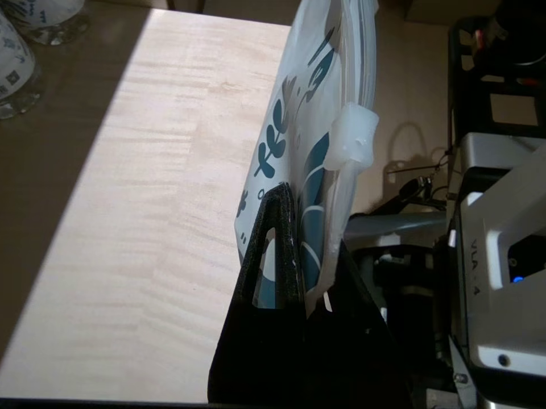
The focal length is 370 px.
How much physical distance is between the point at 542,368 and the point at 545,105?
0.324 m

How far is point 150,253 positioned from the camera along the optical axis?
25.5 centimetres

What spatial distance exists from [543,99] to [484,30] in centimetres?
11.8

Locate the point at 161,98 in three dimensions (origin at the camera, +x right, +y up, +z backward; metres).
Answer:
(-0.094, 0.089, -0.312)

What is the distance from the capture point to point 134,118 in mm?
302

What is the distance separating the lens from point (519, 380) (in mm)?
362

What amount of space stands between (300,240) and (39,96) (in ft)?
0.995

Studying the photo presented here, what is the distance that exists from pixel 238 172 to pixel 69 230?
128mm

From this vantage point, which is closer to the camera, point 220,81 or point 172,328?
point 172,328

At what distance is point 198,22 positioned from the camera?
0.349 m

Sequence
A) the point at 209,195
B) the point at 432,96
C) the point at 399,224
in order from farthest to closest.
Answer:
the point at 432,96 → the point at 399,224 → the point at 209,195

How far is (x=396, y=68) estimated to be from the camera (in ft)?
3.918

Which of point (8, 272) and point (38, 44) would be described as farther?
point (38, 44)

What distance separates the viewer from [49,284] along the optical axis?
0.242 m

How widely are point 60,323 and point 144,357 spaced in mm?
60

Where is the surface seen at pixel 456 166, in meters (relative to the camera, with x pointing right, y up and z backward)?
(0.228, 0.047, -0.474)

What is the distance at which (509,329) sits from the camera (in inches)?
12.98

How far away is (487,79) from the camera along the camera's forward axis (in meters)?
0.508

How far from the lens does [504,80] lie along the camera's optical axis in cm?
50.5

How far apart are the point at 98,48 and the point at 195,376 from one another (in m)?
0.289

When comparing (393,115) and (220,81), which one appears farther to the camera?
(393,115)

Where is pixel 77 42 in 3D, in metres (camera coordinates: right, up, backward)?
(-0.178, 0.147, -0.333)

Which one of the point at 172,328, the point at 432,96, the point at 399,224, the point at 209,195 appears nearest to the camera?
the point at 172,328
